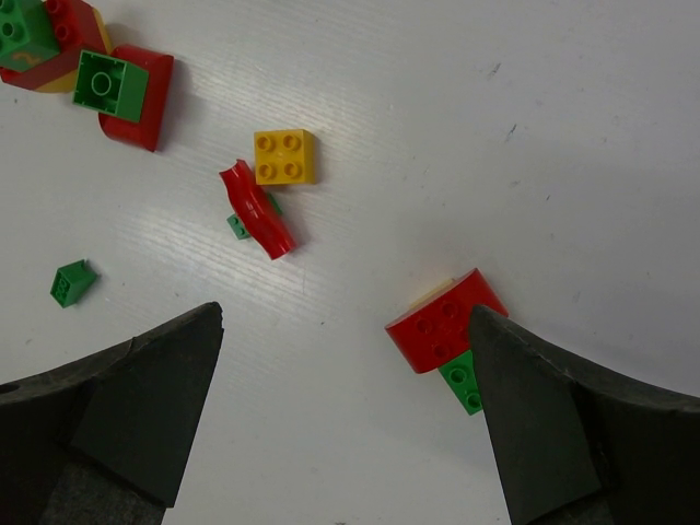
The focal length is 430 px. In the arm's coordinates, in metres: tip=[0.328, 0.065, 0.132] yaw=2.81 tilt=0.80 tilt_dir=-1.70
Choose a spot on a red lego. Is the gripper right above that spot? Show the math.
Red lego: pixel (442, 323)
Spot straight below the gripper: (391, 272)
Error right in the picture ≈ 0.033 m
Error up in the picture ≈ -0.022 m
Picture right, in the arm's axes = (cos(yaw), sin(yaw)) = (cos(2.81), sin(2.81)) = (-0.946, 0.326)
Picture up, in the arm's axes = (-sin(yaw), cos(yaw)) = (-0.326, -0.946)
Move = error right * picture right + error up * picture up = 0.033 * (-0.946, 0.326) + (-0.022) * (-0.326, -0.946) = (-0.024, 0.032) m
Target = tip + move = (0.328, 0.065) + (-0.024, 0.032) = (0.304, 0.097) m
Distance to move = sqrt((-0.024)^2 + 0.032^2) = 0.040 m
Lined up (within 0.02 m)? 0.040 >= 0.02, so no
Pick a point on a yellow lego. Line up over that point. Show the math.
Yellow lego: pixel (286, 155)
Spot straight below the gripper: (391, 272)
Error right in the picture ≈ -0.060 m
Error up in the picture ≈ 0.069 m
Picture right, in the arm's axes = (cos(yaw), sin(yaw)) = (cos(2.81), sin(2.81)) = (-0.946, 0.326)
Picture up, in the arm's axes = (-sin(yaw), cos(yaw)) = (-0.326, -0.946)
Move = error right * picture right + error up * picture up = -0.060 * (-0.946, 0.326) + 0.069 * (-0.326, -0.946) = (0.034, -0.085) m
Target = tip + move = (0.328, 0.065) + (0.034, -0.085) = (0.362, -0.020) m
Distance to move = sqrt(0.034^2 + (-0.085)^2) = 0.092 m
Already lined up (within 0.02 m)? 0.092 >= 0.02, so no
